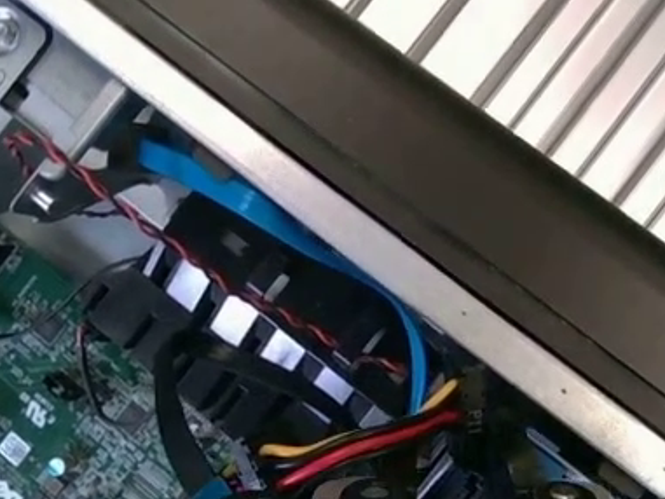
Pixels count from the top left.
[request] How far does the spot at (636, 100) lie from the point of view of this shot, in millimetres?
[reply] 324 mm.
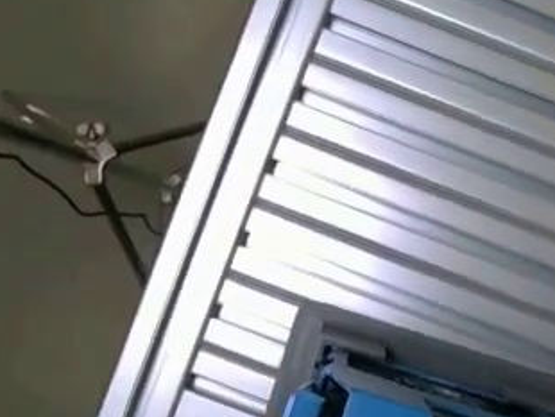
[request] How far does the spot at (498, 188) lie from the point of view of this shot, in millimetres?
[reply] 359 mm.
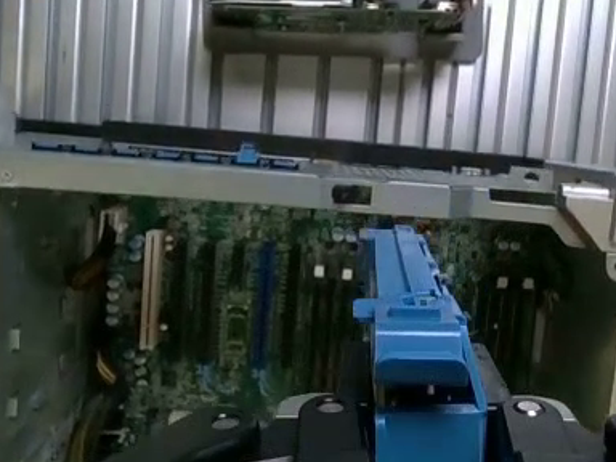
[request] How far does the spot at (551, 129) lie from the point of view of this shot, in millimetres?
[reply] 473 mm.
